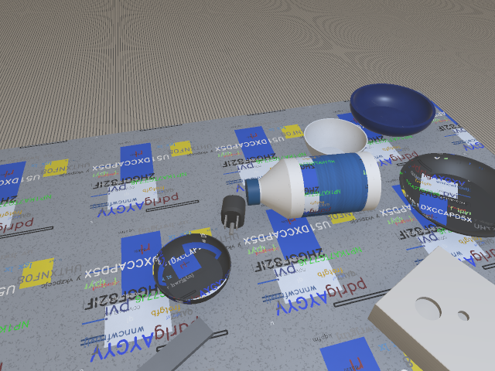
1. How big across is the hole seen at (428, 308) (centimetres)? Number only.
2.2
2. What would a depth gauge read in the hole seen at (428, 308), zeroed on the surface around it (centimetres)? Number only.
0.4
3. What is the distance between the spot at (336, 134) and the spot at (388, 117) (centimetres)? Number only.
11.9
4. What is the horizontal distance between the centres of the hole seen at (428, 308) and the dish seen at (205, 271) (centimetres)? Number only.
21.7
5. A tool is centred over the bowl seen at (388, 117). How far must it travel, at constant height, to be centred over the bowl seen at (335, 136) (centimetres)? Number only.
13.9
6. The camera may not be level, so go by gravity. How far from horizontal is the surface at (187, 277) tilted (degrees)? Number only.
0
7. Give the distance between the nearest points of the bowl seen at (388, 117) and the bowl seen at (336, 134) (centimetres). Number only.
3.7
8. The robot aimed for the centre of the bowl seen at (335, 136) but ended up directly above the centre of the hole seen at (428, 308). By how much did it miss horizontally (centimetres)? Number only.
23.7
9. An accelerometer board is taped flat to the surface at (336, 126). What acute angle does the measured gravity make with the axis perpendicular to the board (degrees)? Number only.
69
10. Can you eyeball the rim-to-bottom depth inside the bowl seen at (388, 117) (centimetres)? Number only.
2.8
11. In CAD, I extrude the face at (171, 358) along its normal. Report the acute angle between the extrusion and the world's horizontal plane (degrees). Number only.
90
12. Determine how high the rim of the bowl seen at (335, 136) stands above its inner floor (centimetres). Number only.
3.5
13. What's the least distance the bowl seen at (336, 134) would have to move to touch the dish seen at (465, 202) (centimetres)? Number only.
5.1
